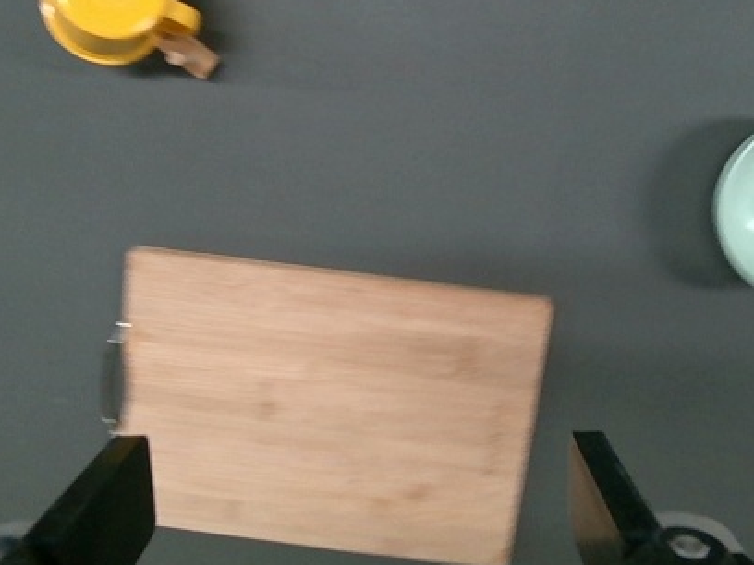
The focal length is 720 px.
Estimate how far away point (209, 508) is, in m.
0.60
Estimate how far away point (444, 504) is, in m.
0.59
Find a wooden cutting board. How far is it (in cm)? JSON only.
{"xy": [326, 408], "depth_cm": 57.7}
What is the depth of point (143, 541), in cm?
14.3
